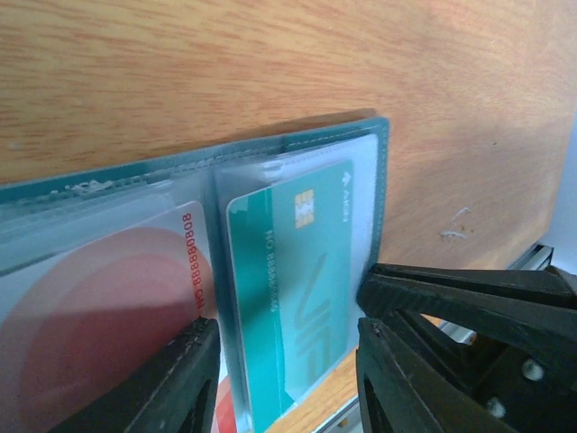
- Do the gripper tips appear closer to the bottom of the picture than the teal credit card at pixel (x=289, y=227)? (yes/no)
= yes
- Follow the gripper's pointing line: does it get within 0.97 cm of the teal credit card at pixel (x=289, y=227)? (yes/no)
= no
